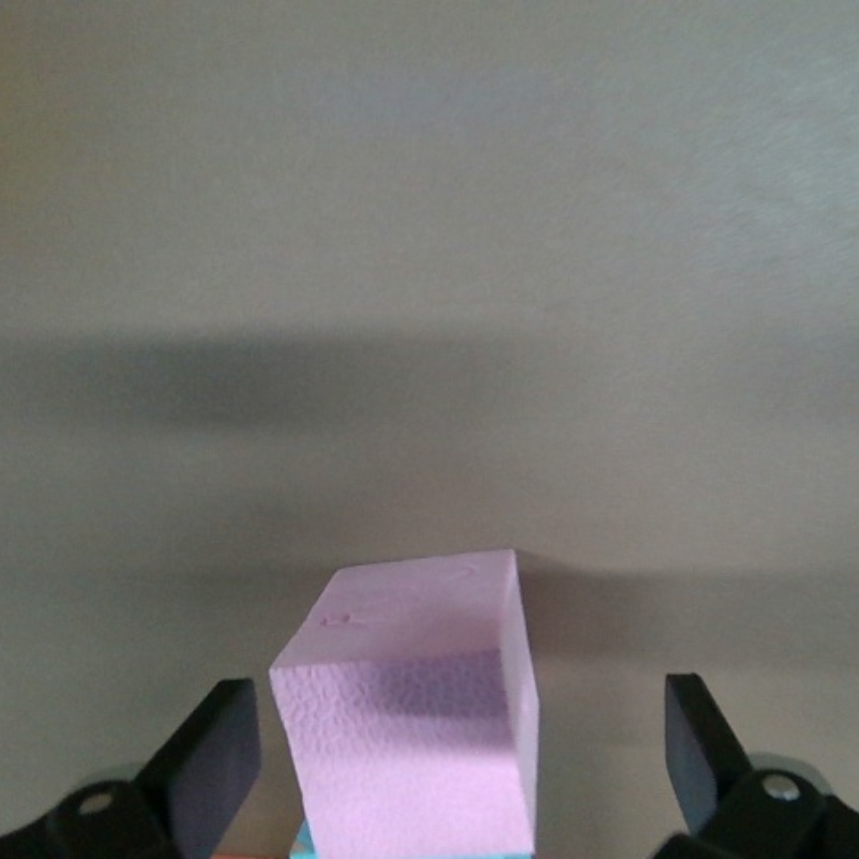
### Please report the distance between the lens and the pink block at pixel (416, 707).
170 millimeters

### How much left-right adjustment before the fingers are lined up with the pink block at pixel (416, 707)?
left: 12 millimeters

